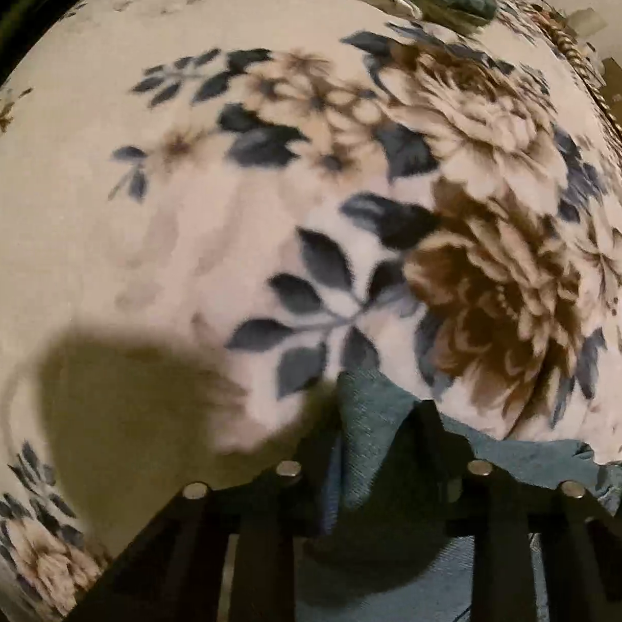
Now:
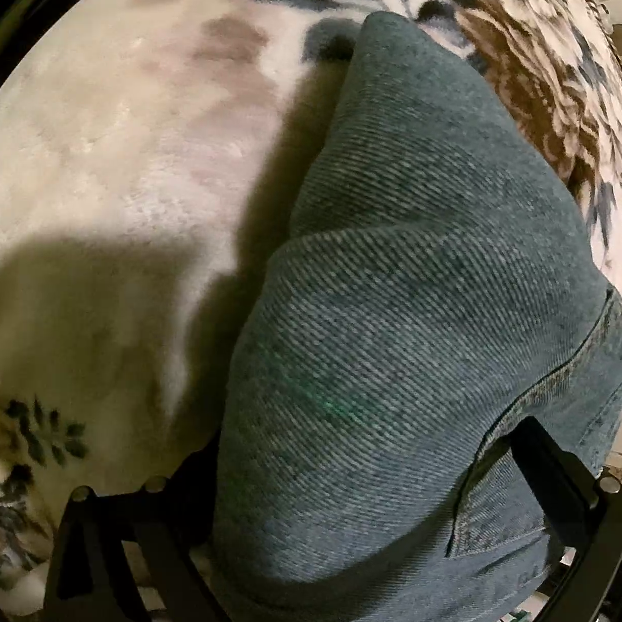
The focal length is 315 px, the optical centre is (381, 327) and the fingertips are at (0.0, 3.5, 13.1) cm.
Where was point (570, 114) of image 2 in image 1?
[544, 297]
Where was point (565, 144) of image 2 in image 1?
[534, 343]
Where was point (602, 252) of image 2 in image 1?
[584, 407]
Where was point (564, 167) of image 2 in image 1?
[532, 369]
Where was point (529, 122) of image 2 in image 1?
[487, 354]
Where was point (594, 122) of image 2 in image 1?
[574, 276]
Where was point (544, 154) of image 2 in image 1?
[502, 379]
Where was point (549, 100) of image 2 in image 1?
[515, 304]
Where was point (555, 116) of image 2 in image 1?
[523, 316]
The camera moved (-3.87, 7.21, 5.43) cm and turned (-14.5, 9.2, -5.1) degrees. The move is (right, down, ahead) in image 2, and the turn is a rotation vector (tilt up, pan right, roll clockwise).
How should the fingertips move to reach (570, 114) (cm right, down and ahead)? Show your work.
Same point in image 1: (544, 297)
Lens distortion: too large to triangulate
Depth by eye ~ 13.4 cm
Right of the camera ~ 11.6 cm
Down from the camera ~ -13.1 cm
Offset = (right, down, depth) - fingertips = (11.6, -13.1, 13.4) - (0.0, 3.5, 13.1) = (11.6, -16.6, 0.3) cm
Between the fingers? no
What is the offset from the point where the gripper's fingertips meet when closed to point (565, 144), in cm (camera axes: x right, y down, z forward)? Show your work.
Same point in image 1: (534, 343)
Lens distortion: too large to triangulate
Depth by eye ~ 13.0 cm
Right of the camera ~ 10.1 cm
Down from the camera ~ -10.1 cm
Offset = (right, down, depth) - fingertips = (10.1, -10.1, 13.0) - (0.0, 3.5, 13.1) = (10.1, -13.6, -0.1) cm
Between the fingers? no
